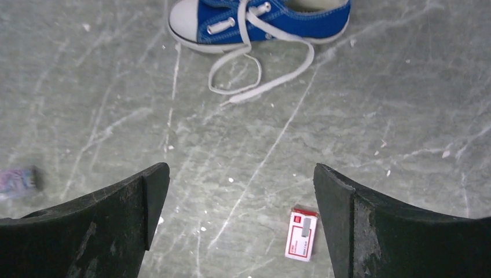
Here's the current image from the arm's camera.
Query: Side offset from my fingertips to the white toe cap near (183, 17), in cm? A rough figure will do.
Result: left by 9 centimeters
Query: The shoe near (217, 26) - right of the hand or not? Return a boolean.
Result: false
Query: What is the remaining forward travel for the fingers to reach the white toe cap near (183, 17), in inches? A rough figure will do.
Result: around 11 inches
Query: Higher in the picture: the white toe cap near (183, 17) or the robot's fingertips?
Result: the white toe cap near (183, 17)
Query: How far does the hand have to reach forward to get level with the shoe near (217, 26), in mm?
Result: around 247 millimeters
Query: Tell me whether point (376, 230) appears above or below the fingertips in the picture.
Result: below
